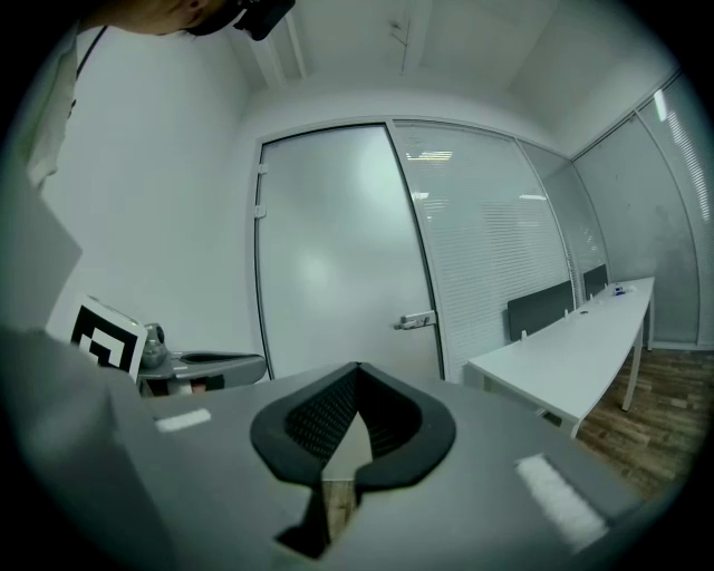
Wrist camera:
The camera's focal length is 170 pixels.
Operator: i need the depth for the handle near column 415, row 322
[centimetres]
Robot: Approximately 74.0 centimetres.
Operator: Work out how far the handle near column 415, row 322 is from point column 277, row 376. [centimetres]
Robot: Just about 73.1 centimetres.
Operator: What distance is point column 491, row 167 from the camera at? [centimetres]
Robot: 84.6 centimetres from the camera.
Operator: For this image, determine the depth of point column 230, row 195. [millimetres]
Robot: 817 millimetres or so.
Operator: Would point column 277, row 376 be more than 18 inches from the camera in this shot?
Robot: yes
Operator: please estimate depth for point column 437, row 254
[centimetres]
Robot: 78.4 centimetres from the camera.
